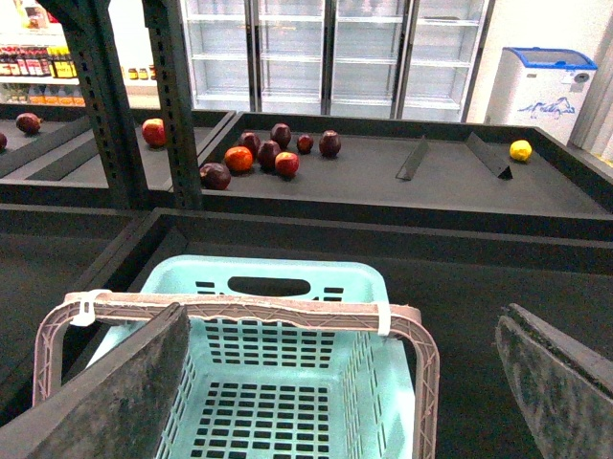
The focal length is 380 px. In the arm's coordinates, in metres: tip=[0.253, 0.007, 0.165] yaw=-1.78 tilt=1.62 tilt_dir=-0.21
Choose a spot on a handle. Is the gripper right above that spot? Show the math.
Handle: at (240, 312)
Spot straight below the gripper: below the image
Gap right in the image ≈ -0.053 m
Gap up in the image ≈ 0.148 m
Image right, in the arm's axes = (cos(yaw), sin(yaw)) = (cos(-1.78), sin(-1.78)) = (-0.208, -0.978)
Image up, in the arm's axes = (-sin(yaw), cos(yaw)) = (0.978, -0.208)
Move = gap right * image right + gap up * image up = -0.053 * (-0.208, -0.978) + 0.148 * (0.978, -0.208) = (0.156, 0.021) m
Target = tip + move = (0.253, 0.007) + (0.156, 0.021) = (0.409, 0.028) m
Distance to move = sqrt(0.156^2 + 0.021^2) = 0.157 m
Lined up (within 0.02 m)? 0.157 >= 0.02, so no
